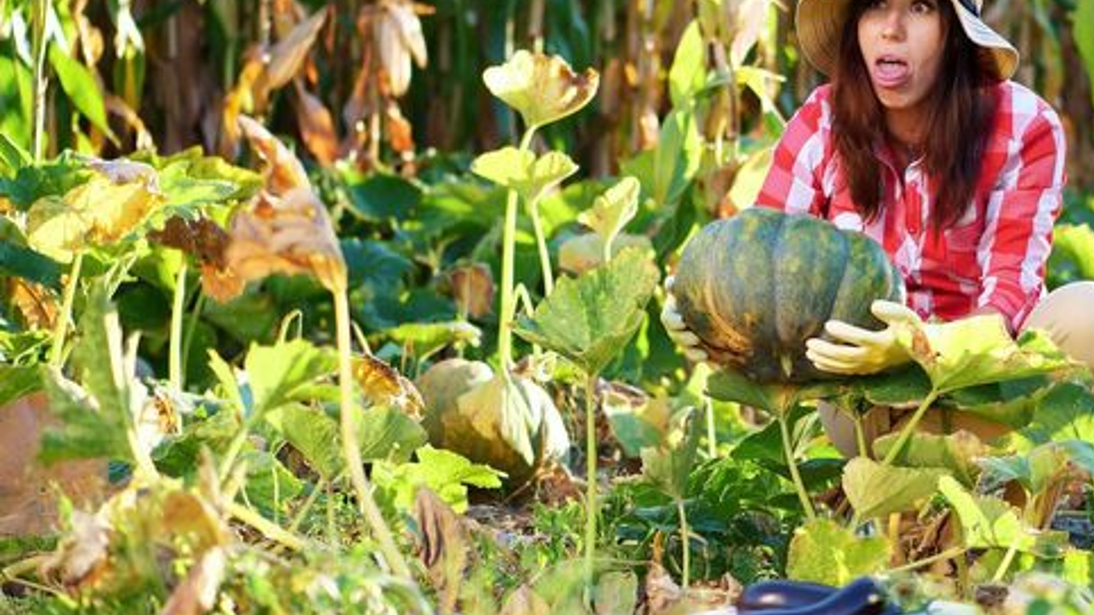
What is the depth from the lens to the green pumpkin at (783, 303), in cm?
464.5
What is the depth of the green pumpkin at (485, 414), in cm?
612.6
